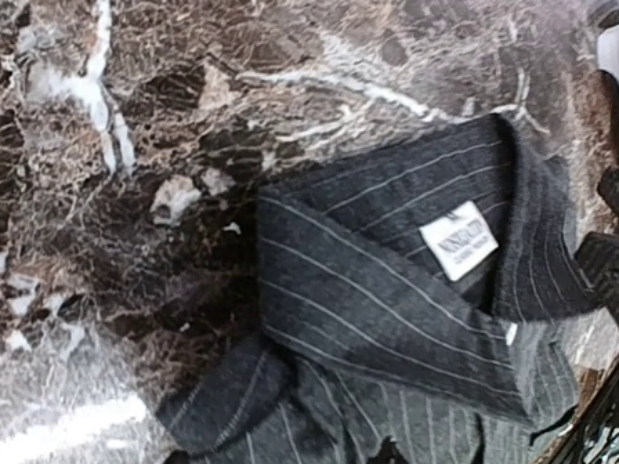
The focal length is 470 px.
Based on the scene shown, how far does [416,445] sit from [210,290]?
0.097 meters

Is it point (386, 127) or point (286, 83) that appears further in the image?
point (386, 127)

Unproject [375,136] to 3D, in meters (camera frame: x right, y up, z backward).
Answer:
(0.026, 0.038, -0.186)

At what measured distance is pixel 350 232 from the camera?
0.475ft

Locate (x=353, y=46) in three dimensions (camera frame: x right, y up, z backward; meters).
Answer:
(0.018, 0.072, -0.174)

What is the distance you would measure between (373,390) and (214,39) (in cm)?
12.4

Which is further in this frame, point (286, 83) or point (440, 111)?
point (440, 111)

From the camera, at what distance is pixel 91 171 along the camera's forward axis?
0.122 m

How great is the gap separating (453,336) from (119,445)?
0.118m

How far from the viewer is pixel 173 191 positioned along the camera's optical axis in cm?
13.8

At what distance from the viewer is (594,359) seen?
429mm

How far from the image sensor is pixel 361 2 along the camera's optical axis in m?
0.173

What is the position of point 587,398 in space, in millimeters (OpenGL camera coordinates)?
(308, -182, -439)

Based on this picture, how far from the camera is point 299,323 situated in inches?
5.28

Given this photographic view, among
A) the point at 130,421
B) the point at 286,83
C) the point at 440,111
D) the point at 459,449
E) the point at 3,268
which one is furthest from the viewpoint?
the point at 440,111

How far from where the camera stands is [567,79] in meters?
0.303

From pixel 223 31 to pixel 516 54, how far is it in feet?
0.629

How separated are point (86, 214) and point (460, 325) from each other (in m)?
0.127

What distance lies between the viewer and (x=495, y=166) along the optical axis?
200 millimetres

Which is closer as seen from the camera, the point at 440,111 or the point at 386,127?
the point at 386,127

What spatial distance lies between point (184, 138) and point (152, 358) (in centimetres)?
6.9

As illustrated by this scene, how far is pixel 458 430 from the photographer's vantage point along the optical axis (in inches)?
7.05

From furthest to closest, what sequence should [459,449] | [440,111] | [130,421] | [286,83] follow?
1. [440,111]
2. [459,449]
3. [286,83]
4. [130,421]
